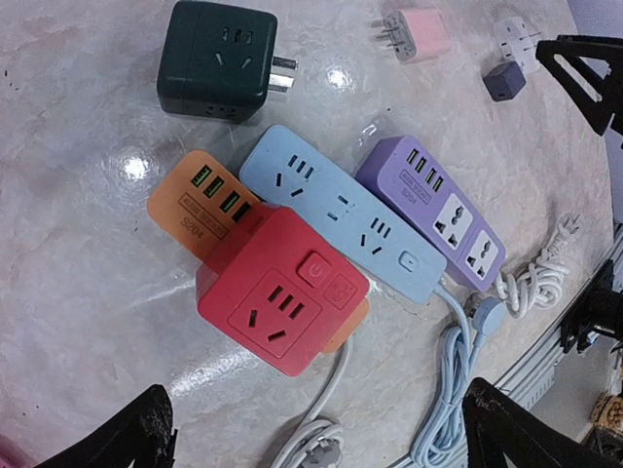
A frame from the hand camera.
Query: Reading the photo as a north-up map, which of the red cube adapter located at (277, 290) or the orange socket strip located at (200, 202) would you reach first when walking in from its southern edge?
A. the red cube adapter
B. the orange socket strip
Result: A.
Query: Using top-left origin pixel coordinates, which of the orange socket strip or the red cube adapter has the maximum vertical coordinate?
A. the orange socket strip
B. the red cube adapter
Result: B.
